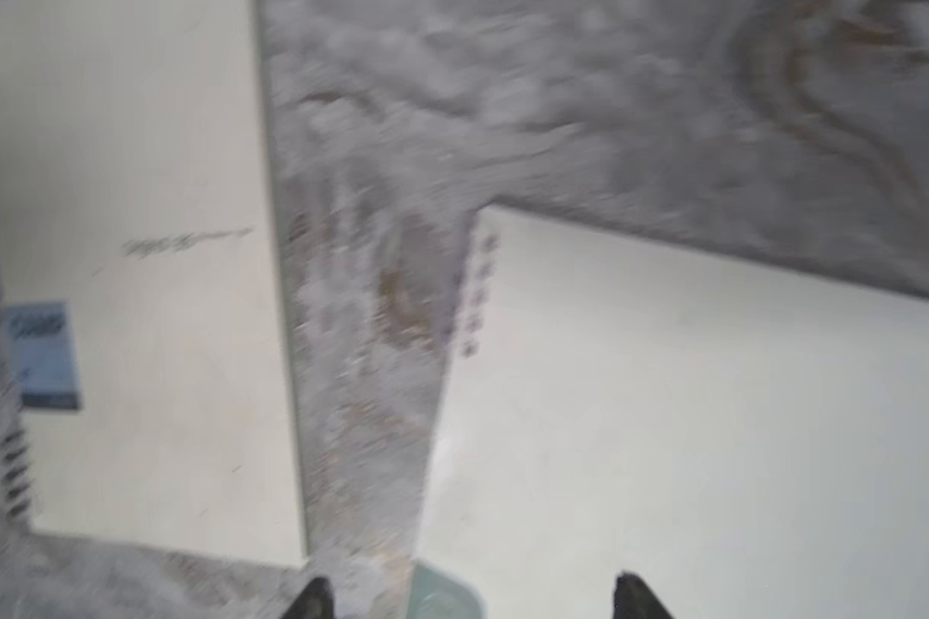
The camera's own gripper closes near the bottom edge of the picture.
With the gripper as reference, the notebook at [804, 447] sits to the right.
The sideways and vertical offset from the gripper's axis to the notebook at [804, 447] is 107 millimetres to the right and 25 millimetres down.
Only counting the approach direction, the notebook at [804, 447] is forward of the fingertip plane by 73 millimetres.
